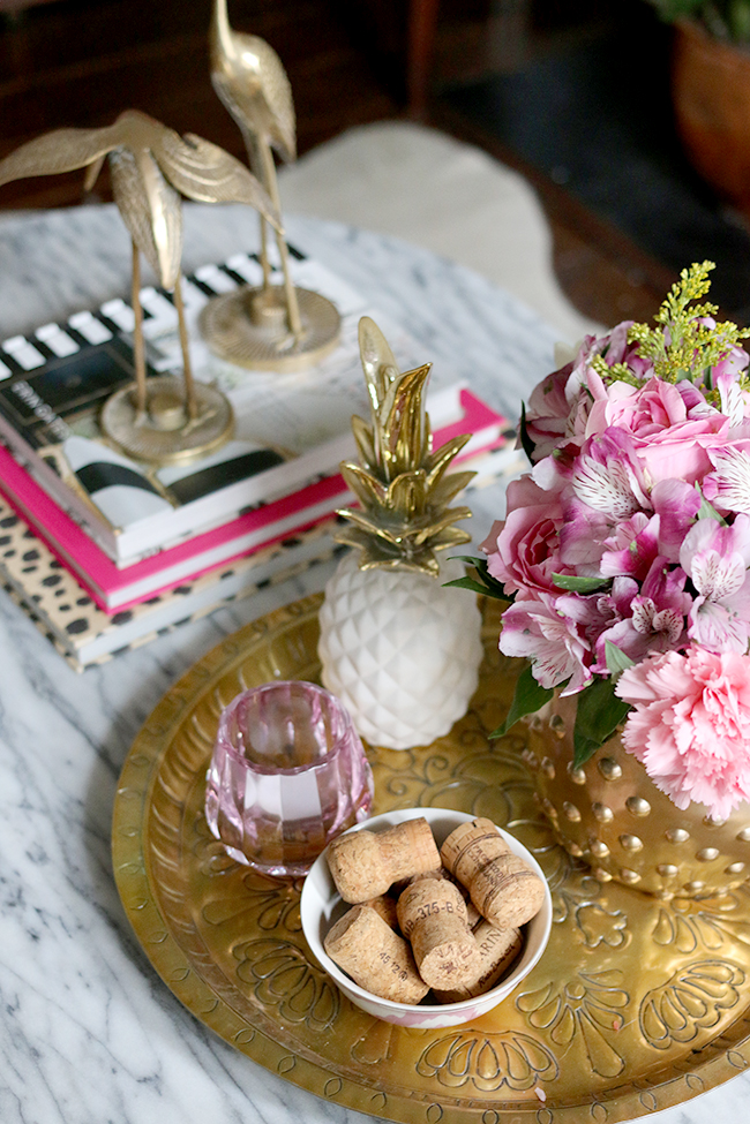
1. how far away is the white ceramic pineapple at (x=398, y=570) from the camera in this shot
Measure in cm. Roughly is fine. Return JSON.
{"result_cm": 83}
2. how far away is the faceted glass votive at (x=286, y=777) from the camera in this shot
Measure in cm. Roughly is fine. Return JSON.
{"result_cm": 79}
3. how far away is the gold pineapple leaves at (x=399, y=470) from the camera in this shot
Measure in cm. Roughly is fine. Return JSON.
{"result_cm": 82}
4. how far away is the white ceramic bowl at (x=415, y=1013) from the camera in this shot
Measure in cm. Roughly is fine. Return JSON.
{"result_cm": 73}
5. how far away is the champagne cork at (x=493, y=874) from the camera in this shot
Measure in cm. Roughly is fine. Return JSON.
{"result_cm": 75}
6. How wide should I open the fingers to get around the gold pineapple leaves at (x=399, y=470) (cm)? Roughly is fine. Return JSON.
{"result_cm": 6}
